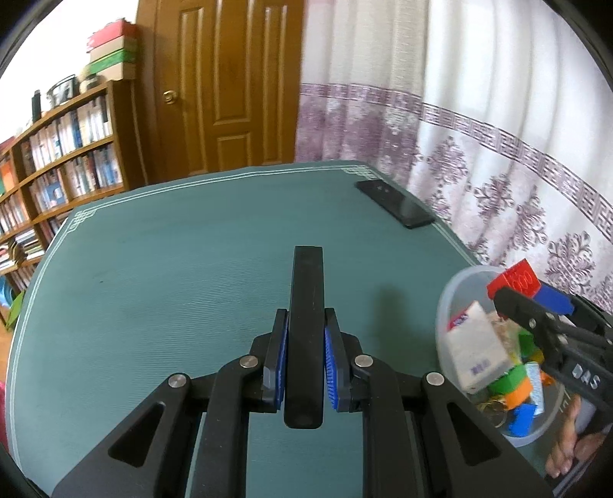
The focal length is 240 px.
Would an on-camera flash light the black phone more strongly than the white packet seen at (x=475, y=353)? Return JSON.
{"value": "no"}

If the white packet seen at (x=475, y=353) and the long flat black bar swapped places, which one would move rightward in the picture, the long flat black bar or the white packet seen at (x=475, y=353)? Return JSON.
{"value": "the long flat black bar"}

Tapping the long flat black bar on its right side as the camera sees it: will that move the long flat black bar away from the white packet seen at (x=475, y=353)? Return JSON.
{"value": "yes"}

